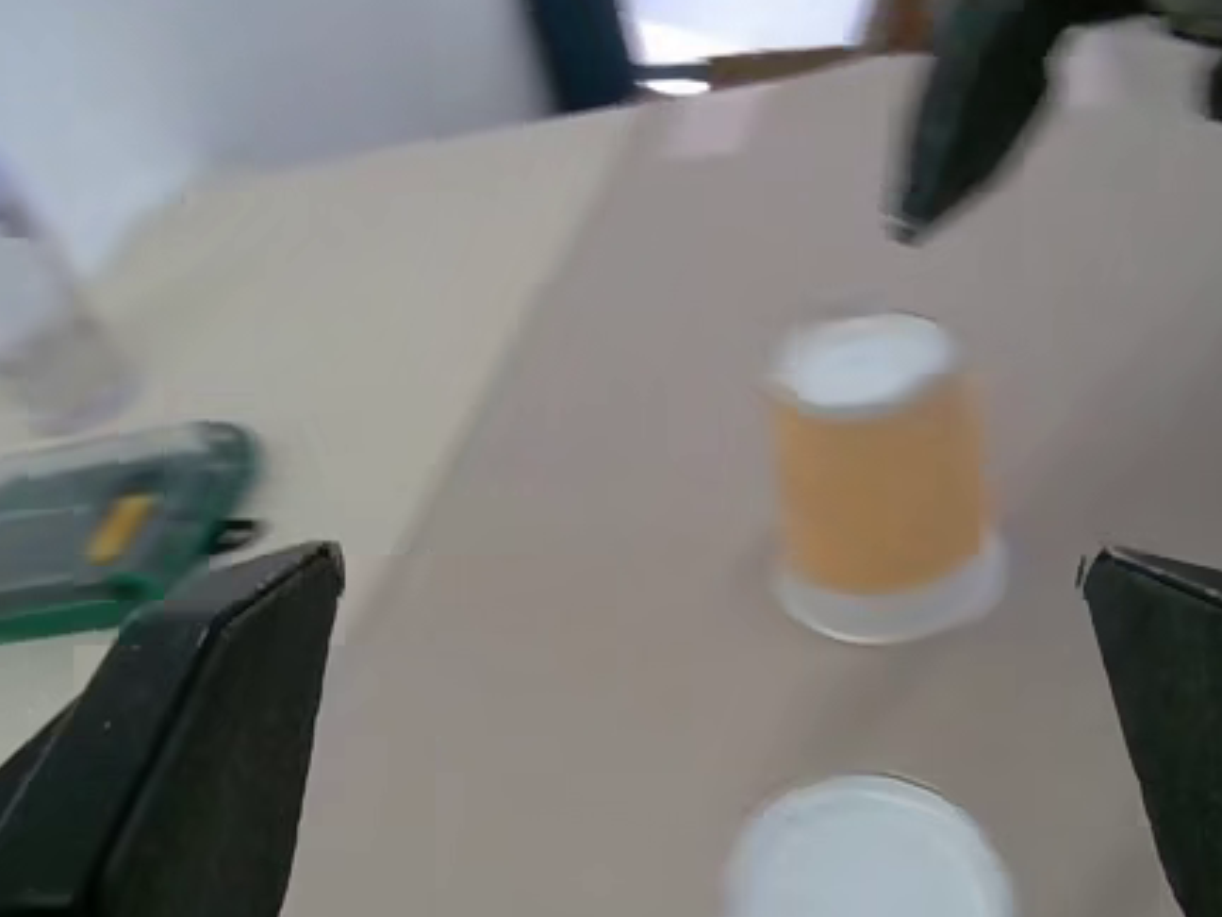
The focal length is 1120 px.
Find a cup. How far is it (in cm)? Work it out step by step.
Position in the image: (889, 544)
Endpoints: (883, 315), (892, 641)
Size in pixels = √((892 − 883)² + (641 − 315)²) = 326 px
Actual size ≈ 10.3 cm
Depth = focal length × actual size / size in pixels = 1120 × 10.3 / 326 = 35.4 cm
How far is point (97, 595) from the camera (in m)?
0.467
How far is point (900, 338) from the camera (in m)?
0.342
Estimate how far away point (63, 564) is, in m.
0.485
